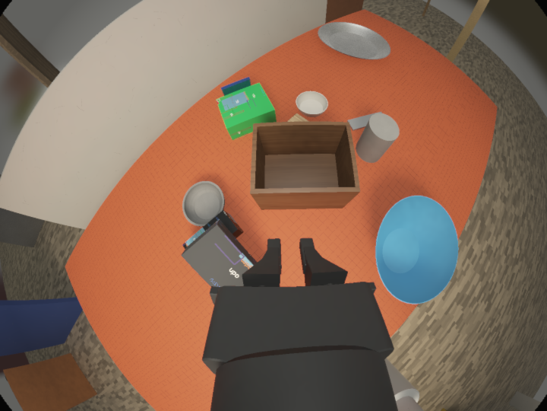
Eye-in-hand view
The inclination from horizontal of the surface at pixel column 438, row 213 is 65°.
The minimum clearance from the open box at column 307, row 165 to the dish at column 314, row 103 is 74 millimeters.
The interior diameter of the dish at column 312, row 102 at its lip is 62 millimeters.
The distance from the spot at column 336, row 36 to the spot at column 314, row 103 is 315 millimeters.
